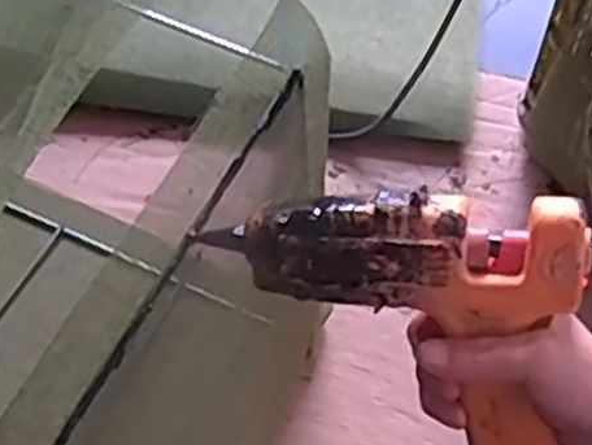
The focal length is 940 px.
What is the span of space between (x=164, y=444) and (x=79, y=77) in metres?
0.485

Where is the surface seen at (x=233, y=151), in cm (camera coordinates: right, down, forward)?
(-6.1, -7.1, 94.2)

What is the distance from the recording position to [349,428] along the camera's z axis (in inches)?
32.17

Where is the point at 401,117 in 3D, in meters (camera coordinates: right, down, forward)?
(0.107, -0.105, 0.934)

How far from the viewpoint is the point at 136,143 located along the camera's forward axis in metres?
0.971

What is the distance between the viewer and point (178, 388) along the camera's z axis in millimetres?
828

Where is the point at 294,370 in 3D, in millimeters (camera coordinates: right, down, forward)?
(0, 131, 838)

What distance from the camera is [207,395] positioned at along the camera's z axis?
82.8 centimetres

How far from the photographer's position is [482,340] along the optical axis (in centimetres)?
43.2

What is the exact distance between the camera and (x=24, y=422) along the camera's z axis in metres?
0.851

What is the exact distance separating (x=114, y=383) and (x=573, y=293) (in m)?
0.500

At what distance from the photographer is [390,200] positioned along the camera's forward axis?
1.425ft

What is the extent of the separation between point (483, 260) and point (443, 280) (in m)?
0.022

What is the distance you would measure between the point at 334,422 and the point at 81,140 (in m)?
0.393

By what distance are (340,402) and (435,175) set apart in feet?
0.856

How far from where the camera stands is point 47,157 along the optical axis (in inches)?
38.09

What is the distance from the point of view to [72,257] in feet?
2.955
